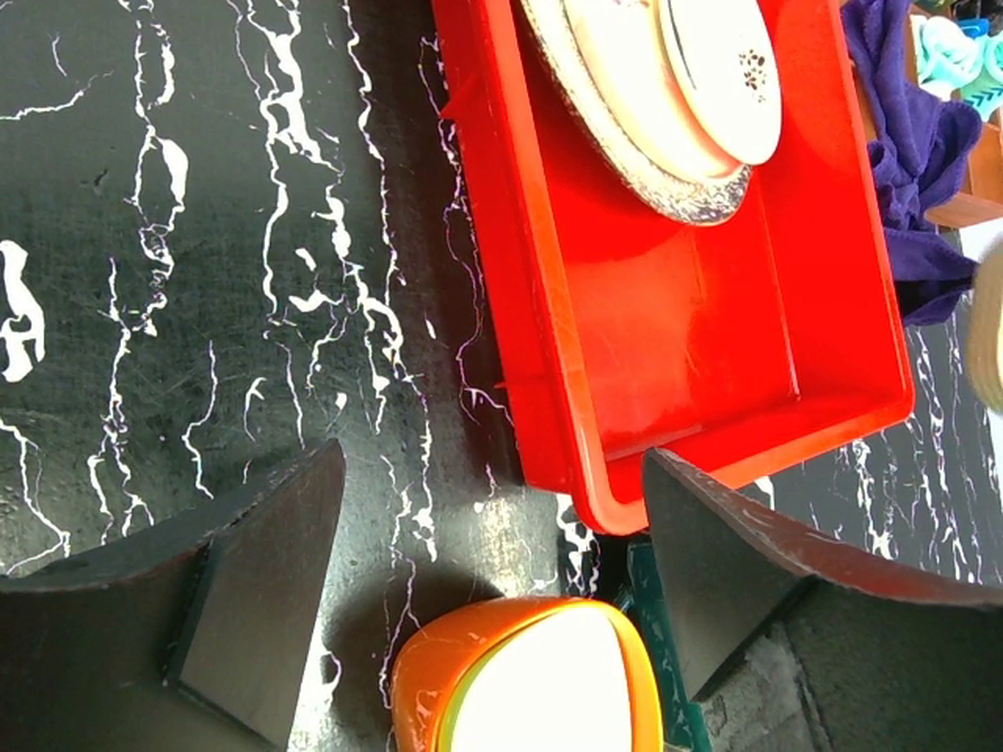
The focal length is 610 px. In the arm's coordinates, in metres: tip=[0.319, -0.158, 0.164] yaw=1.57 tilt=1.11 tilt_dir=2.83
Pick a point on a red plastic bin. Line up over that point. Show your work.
Red plastic bin: at (740, 345)
Spot straight below the gripper: (321, 466)
Gap right in the image: about 0.290 m
Gap up in the image: about 0.090 m
Image right, in the arm's axes = (cos(yaw), sin(yaw)) = (cos(1.57), sin(1.57)) = (0.001, 1.000)
Image up, in the arm's axes = (-sin(yaw), cos(yaw)) = (-1.000, 0.001)
Move = gap right * image right + gap up * image up = 0.290 * (0.001, 1.000) + 0.090 * (-1.000, 0.001) = (-0.090, 0.290) m
Goal = tip + move = (0.319, -0.158) + (-0.090, 0.290) = (0.229, 0.132) m
Length of the move = sqrt((-0.090)^2 + 0.290^2) = 0.304 m
Lined up to begin with (within 0.02 m)? 0.304 >= 0.02, so no
